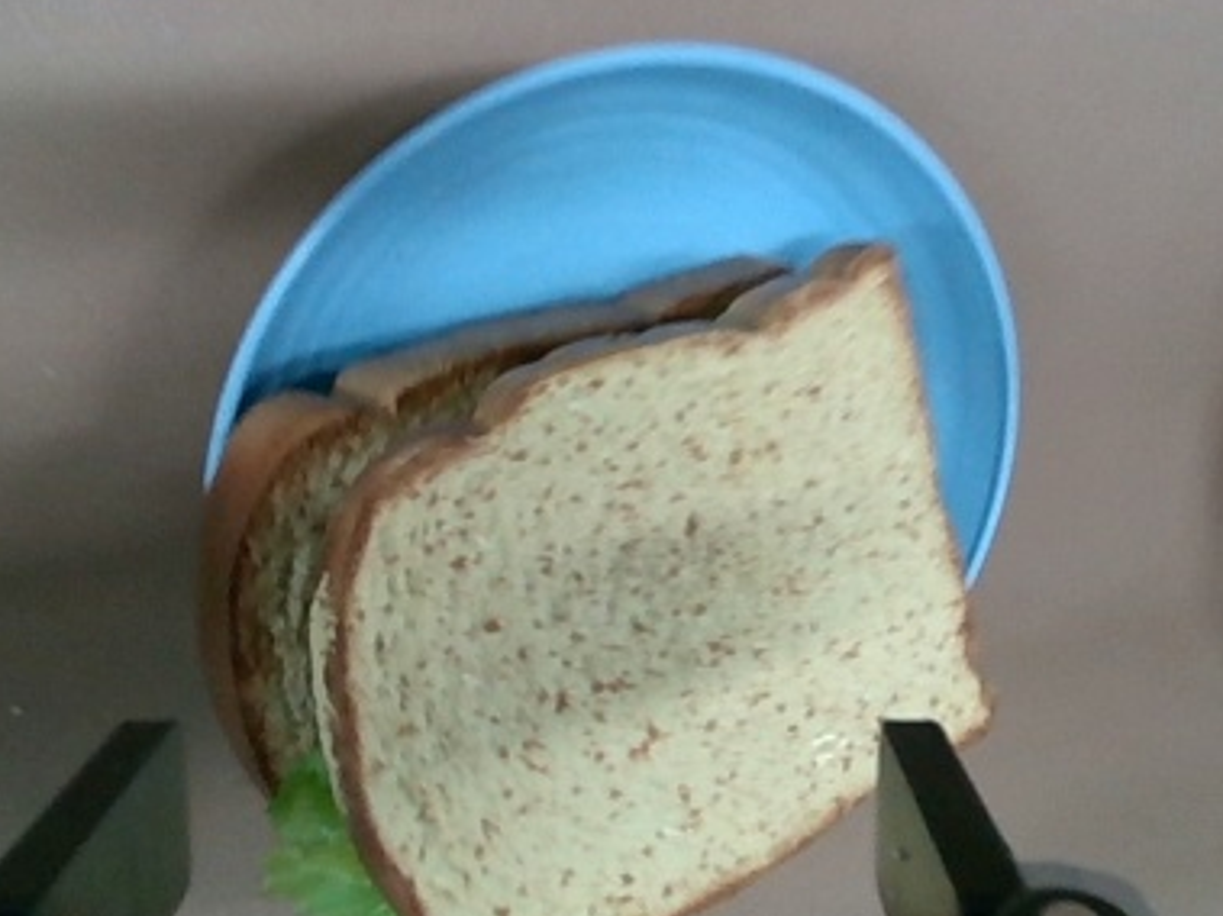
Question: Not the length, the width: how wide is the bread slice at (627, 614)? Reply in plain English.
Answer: That'd be about 13.3 cm.

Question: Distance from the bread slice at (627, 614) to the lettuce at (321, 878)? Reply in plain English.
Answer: Somewhere around 8.4 cm.

